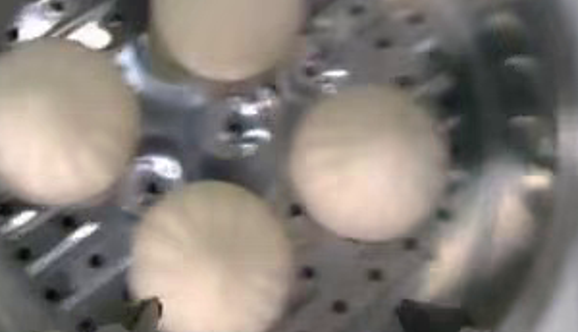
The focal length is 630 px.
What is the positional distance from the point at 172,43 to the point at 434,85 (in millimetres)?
140

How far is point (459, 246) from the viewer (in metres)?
0.327

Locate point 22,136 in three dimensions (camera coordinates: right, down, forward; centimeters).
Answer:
(-11.1, -1.2, 25.6)

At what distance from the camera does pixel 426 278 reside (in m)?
0.326

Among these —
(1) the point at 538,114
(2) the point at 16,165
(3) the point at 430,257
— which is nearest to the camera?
(2) the point at 16,165

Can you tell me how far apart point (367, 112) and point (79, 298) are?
15.9 centimetres

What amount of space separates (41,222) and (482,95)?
0.225 m

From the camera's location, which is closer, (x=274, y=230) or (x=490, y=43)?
(x=274, y=230)

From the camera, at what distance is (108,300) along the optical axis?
295 mm

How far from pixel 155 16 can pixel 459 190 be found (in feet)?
0.585

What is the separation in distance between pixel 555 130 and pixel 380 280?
0.111m

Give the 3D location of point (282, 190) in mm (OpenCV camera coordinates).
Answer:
(-4, 12, 319)

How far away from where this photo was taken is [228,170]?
12.40 inches

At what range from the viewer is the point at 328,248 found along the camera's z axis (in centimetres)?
32.0

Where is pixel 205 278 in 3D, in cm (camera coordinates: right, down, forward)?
(-3.5, 4.7, 26.2)

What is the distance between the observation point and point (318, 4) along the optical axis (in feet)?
1.105

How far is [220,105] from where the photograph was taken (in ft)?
1.046

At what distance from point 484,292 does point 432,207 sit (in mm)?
44

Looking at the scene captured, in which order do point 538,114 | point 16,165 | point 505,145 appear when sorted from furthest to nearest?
1. point 505,145
2. point 538,114
3. point 16,165

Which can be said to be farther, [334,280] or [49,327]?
[334,280]

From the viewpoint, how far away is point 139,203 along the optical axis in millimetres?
304

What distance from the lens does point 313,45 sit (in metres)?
0.333

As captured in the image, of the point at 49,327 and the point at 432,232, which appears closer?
the point at 49,327
